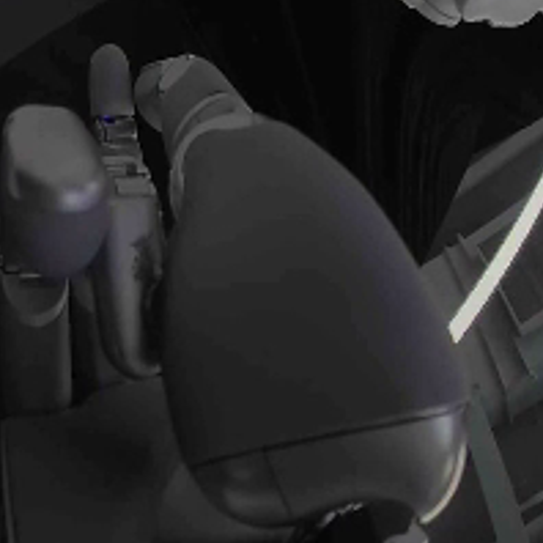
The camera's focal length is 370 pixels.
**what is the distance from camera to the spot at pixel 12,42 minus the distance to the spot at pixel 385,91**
around -0.845 meters

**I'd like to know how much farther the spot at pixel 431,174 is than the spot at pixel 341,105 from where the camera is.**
around 0.288 meters

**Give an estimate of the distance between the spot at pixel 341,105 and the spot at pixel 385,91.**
around 0.179 meters

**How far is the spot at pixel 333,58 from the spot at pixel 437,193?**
around 0.679 meters

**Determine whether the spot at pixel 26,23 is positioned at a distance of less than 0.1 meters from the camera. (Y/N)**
N

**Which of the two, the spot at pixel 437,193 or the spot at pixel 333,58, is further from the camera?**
the spot at pixel 437,193

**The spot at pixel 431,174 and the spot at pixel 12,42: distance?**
around 1.392 meters

